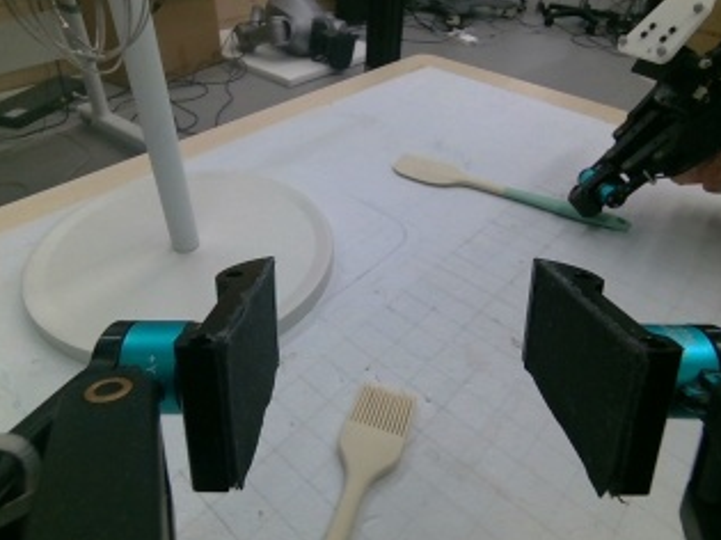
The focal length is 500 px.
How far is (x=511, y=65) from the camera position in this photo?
2.650 metres

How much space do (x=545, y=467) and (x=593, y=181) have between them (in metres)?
0.233

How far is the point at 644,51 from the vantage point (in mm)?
337

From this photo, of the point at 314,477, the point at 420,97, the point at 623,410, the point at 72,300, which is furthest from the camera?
the point at 420,97

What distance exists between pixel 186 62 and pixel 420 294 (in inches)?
95.75

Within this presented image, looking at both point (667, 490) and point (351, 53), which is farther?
point (351, 53)

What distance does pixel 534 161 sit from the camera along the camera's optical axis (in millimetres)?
492

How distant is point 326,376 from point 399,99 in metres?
0.416

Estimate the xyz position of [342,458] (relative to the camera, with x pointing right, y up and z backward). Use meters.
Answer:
(-0.009, -0.093, -0.243)

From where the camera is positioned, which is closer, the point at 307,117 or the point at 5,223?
the point at 5,223

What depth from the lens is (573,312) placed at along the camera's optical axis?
0.086 meters

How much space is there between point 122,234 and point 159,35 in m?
2.210

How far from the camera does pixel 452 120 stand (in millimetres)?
557

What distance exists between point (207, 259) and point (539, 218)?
26.7 centimetres

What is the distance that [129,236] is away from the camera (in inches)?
13.94

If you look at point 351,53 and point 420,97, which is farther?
point 351,53

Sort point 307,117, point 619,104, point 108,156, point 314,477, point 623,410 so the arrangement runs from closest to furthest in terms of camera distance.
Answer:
point 623,410 → point 314,477 → point 307,117 → point 108,156 → point 619,104

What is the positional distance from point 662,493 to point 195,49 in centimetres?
263.2

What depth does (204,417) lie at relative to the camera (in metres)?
0.074

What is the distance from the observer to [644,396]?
0.225 ft

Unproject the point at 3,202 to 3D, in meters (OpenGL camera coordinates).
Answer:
(-1.100, 0.208, -1.506)

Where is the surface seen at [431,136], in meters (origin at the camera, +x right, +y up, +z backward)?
(0.075, 0.141, -0.524)

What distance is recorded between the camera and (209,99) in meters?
2.171
